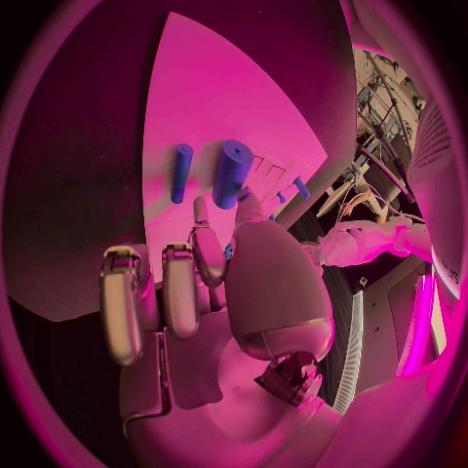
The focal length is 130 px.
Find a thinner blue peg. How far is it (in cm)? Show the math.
Position in the image: (179, 173)
Edge pixels: (178, 203), (185, 144)
Apparent size = √((185 - 178)² + (203 - 144)²) = 59 px
Physical size ≈ 5.0 cm
Depth = focal length × physical size / apparent size = 130 × 5.0 / 59 = 11.0 cm
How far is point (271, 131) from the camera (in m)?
0.137
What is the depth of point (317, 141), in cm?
19.9
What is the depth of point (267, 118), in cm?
12.1
